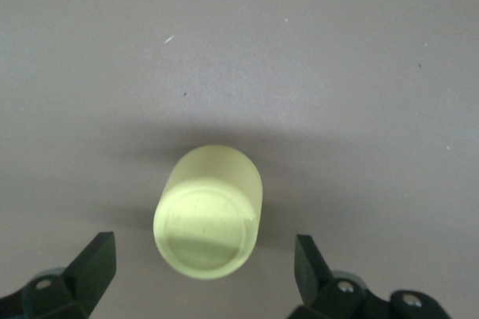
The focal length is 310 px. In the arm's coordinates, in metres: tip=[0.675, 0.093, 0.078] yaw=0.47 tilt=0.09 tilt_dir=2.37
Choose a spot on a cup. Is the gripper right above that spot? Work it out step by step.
Cup: at (208, 211)
Where the gripper would land: (207, 241)
Gap right in the image ≈ 0.001 m
Gap up in the image ≈ 0.017 m
Image right, in the arm's axes = (cos(yaw), sin(yaw)) = (cos(0.47), sin(0.47)) = (0.892, 0.453)
Image up, in the arm's axes = (-sin(yaw), cos(yaw)) = (-0.453, 0.892)
Move = gap right × image right + gap up × image up = 0.001 × (0.892, 0.453) + 0.017 × (-0.453, 0.892) = (-0.007, 0.016) m
New position = tip + move = (0.675, 0.093) + (-0.007, 0.016) = (0.668, 0.109) m
Distance to move = √((-0.007)² + 0.016²) = 0.017 m
Lined up (within 0.02 m)? 0.017 < 0.02, so yes
